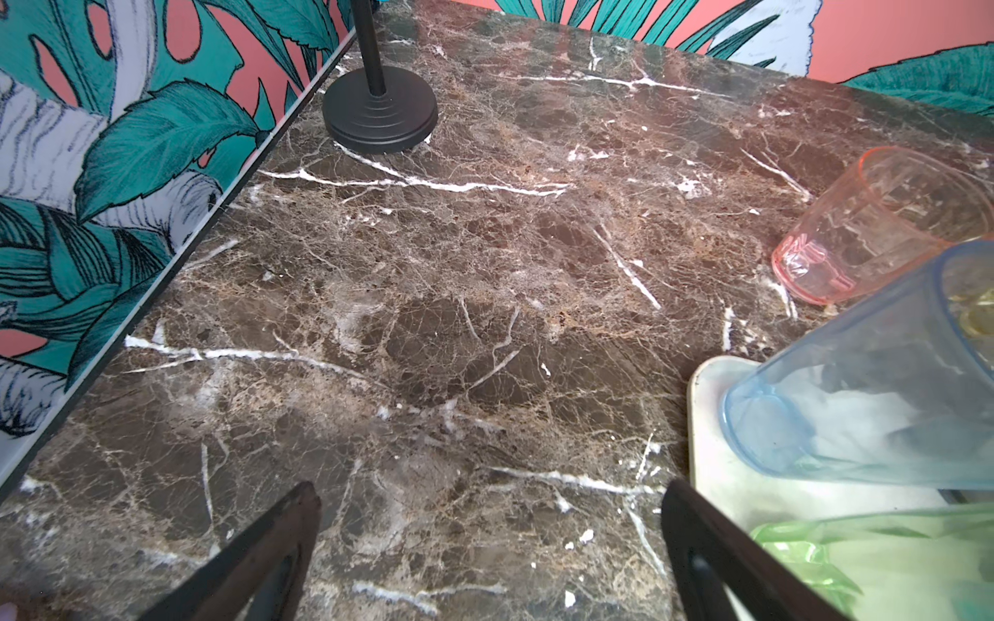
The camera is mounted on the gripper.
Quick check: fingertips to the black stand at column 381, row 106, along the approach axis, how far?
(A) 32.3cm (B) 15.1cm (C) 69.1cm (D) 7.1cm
A
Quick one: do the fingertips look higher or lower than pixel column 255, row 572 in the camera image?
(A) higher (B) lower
A
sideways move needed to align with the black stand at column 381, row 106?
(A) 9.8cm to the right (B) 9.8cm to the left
B
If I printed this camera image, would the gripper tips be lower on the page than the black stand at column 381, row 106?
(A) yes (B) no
A
